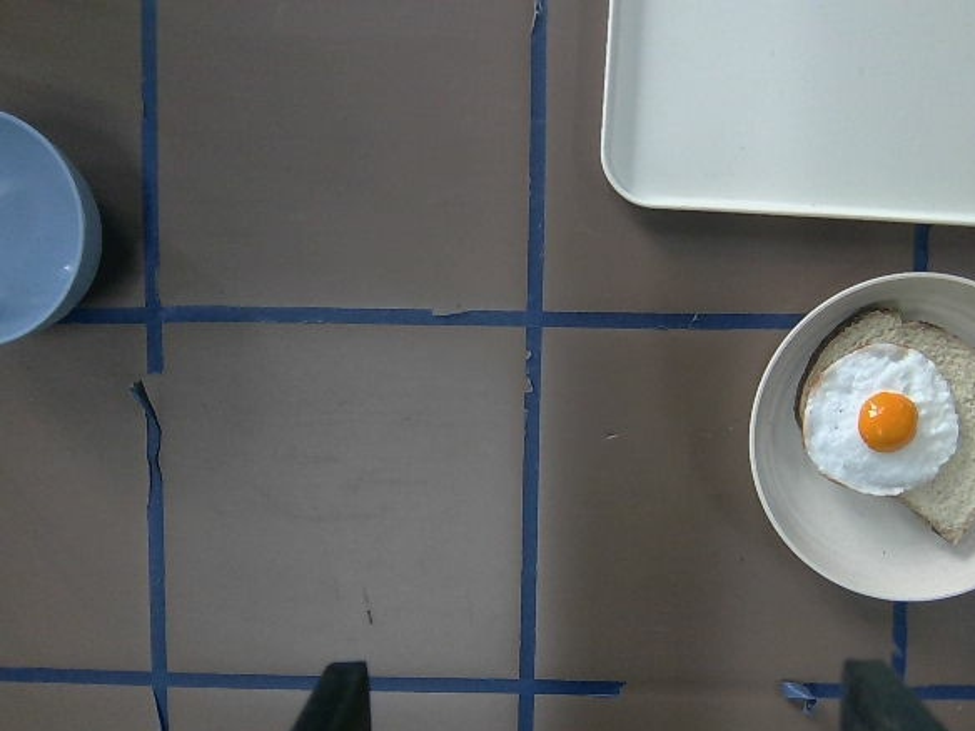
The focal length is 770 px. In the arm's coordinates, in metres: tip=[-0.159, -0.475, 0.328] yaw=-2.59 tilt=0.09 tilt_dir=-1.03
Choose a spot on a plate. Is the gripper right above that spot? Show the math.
Plate: pixel (865, 543)
Spot straight below the gripper: (562, 479)
Offset right in the image: about 0.190 m
Offset up in the image: about -0.044 m
Image right, in the arm's axes = (cos(yaw), sin(yaw)) = (cos(-2.59), sin(-2.59)) = (-0.852, -0.524)
Image up, in the arm's axes = (-sin(yaw), cos(yaw)) = (0.524, -0.852)
Move = offset right * image right + offset up * image up = 0.190 * (-0.852, -0.524) + (-0.044) * (0.524, -0.852) = (-0.185, -0.062) m
Goal = tip + move = (-0.159, -0.475) + (-0.185, -0.062) = (-0.344, -0.537) m
Distance to move = sqrt((-0.185)^2 + (-0.062)^2) = 0.195 m
Lined up (within 0.02 m)? 0.195 >= 0.02, so no
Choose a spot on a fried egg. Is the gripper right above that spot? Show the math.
Fried egg: pixel (880, 413)
Spot straight below the gripper: (562, 479)
Offset right in the image: about 0.186 m
Offset up in the image: about 0.039 m
Image right, in the arm's axes = (cos(yaw), sin(yaw)) = (cos(-2.59), sin(-2.59)) = (-0.852, -0.524)
Image up, in the arm's axes = (-sin(yaw), cos(yaw)) = (0.524, -0.852)
Move = offset right * image right + offset up * image up = 0.186 * (-0.852, -0.524) + 0.039 * (0.524, -0.852) = (-0.138, -0.131) m
Goal = tip + move = (-0.159, -0.475) + (-0.138, -0.131) = (-0.297, -0.606) m
Distance to move = sqrt((-0.138)^2 + (-0.131)^2) = 0.190 m
Lined up (within 0.02 m)? 0.190 >= 0.02, so no
